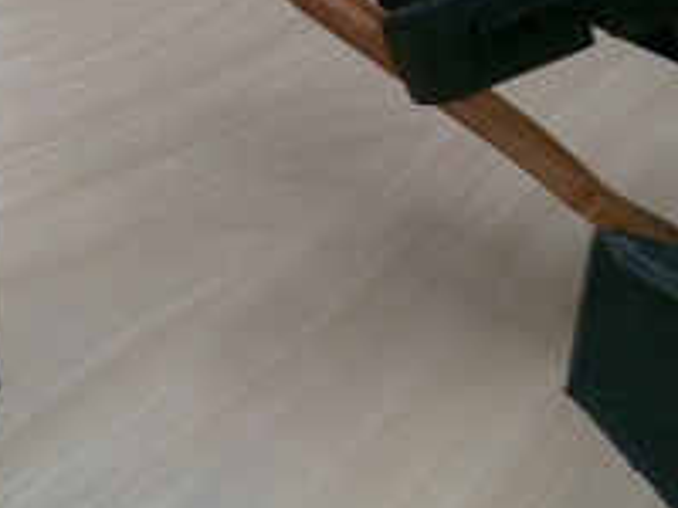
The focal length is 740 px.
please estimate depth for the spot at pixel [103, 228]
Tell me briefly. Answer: Roughly 21.3 cm.
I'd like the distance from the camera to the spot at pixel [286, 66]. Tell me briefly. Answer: The depth is 31.4 cm.
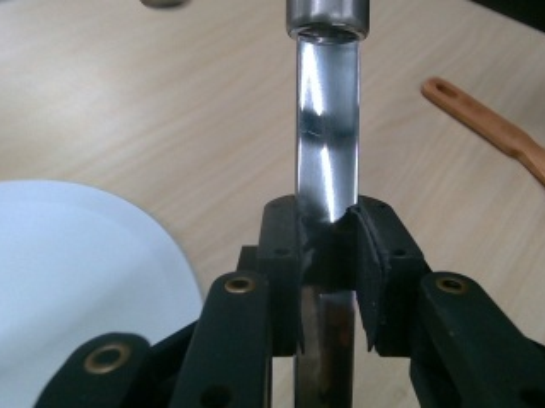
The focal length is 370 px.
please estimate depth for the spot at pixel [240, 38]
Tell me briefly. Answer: Roughly 32.3 cm.
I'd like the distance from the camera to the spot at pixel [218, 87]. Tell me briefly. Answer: The depth is 28.3 cm.
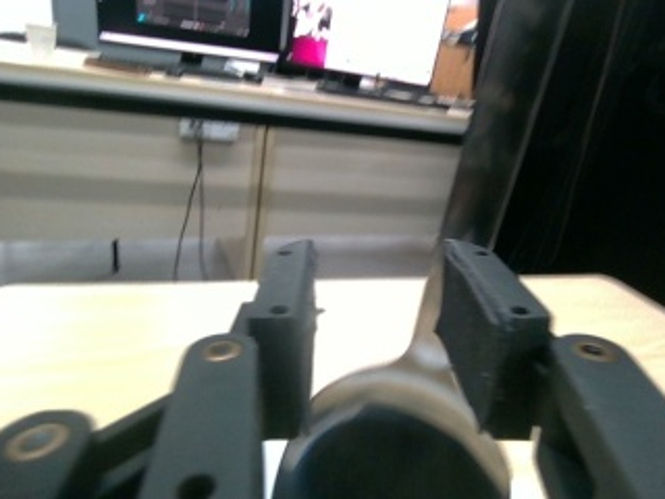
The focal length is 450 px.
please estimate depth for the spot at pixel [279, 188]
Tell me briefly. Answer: Roughly 151.1 cm.
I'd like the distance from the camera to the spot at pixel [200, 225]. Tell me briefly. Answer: The depth is 143.3 cm.
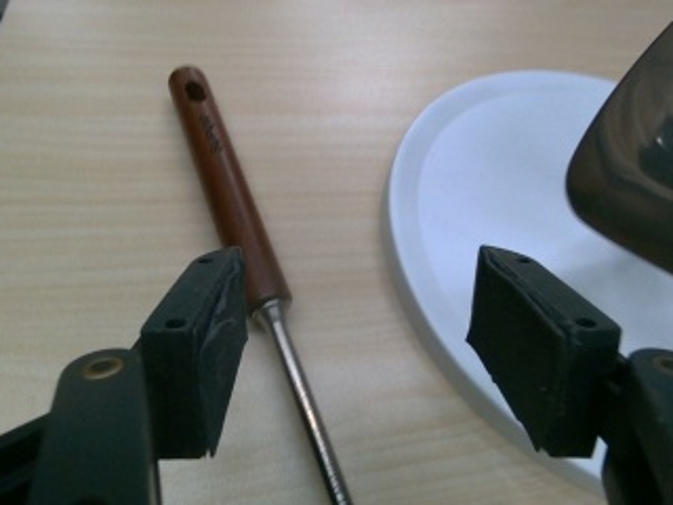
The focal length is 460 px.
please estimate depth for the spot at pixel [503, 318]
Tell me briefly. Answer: Roughly 9.1 cm.
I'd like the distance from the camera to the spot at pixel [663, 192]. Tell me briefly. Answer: The depth is 11.0 cm.
